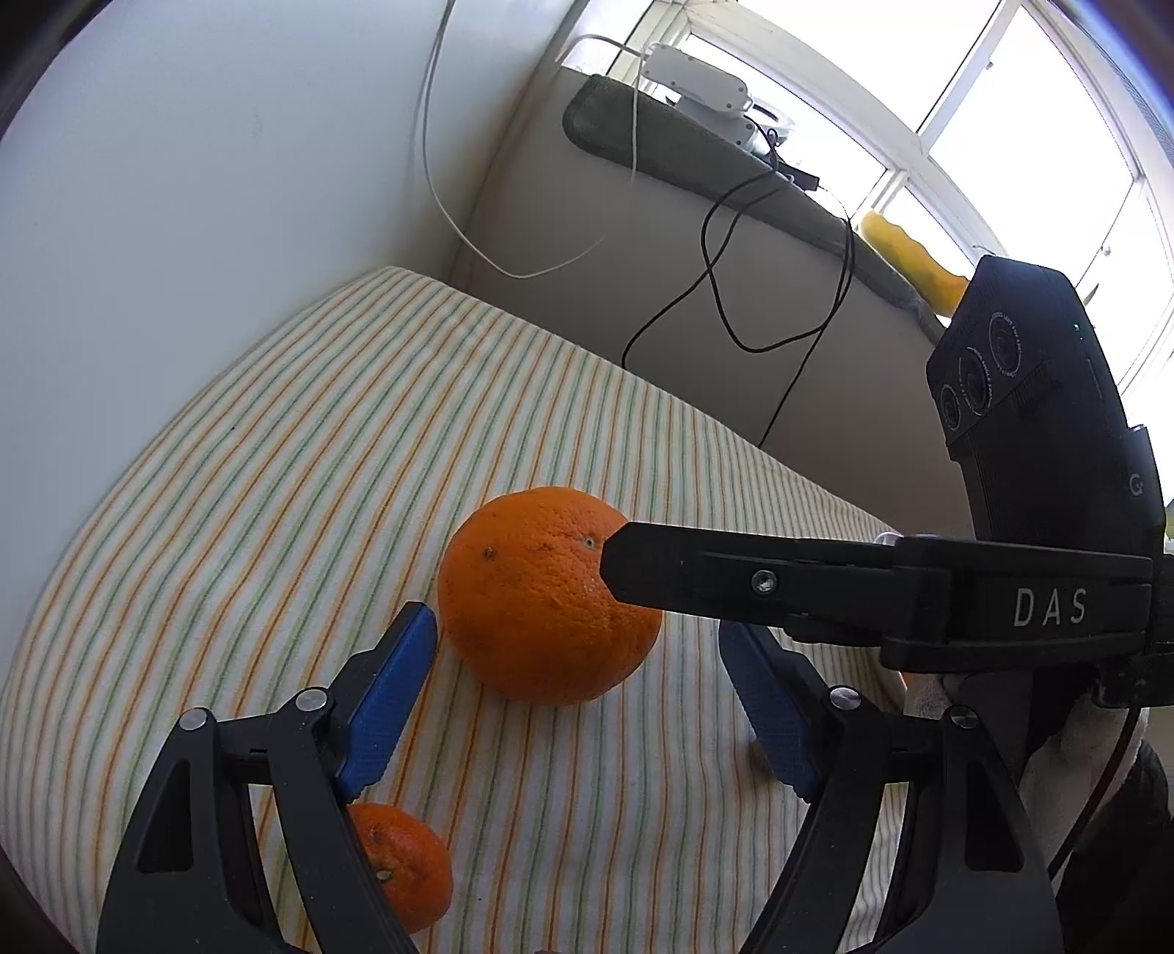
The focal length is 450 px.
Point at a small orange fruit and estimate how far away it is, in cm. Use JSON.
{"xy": [532, 617], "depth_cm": 11.3}
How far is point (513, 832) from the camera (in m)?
0.11
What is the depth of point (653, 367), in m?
0.50
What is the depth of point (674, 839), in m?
0.12
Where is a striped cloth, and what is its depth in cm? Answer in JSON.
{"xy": [299, 501], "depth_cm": 14.6}
